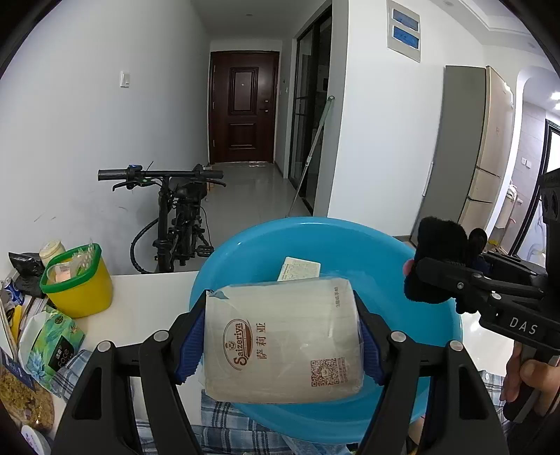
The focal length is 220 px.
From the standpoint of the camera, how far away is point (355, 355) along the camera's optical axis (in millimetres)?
81

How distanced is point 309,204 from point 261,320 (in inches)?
93.03

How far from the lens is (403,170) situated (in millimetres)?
1457

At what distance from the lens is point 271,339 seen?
0.279 feet

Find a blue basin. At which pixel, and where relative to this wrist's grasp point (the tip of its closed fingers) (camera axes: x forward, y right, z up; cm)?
(349,238), offset (24.1, 12.6, 3.1)

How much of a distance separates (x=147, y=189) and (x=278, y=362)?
148.5 centimetres

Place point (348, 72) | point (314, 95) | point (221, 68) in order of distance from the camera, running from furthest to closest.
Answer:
1. point (221, 68)
2. point (314, 95)
3. point (348, 72)

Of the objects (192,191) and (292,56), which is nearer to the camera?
(192,191)

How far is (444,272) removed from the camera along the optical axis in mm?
117

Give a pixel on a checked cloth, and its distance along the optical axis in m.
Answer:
[216, 413], 0.178 m

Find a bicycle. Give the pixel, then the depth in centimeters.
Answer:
(179, 216), 113.4 centimeters

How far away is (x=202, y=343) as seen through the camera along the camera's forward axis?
0.283 ft

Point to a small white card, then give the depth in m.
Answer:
(299, 268), 0.324 m

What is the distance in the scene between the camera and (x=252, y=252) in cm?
32.8

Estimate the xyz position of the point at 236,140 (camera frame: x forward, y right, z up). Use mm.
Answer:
(3647, -805, 1767)

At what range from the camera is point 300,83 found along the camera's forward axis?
2.31m

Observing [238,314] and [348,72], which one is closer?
[238,314]

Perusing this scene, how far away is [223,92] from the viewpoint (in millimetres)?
3107

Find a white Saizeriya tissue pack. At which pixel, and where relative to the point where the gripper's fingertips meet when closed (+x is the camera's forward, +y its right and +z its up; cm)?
(284, 343), offset (-4.6, 0.2, -1.1)

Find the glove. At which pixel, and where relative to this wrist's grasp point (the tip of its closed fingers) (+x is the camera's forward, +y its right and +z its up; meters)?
[441, 238], offset (-0.003, 0.122, 0.033)

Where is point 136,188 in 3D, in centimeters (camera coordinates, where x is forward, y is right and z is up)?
(104.8, -84.8, 28.6)

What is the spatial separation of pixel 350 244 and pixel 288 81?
3.17 meters

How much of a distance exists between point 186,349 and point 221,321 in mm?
23
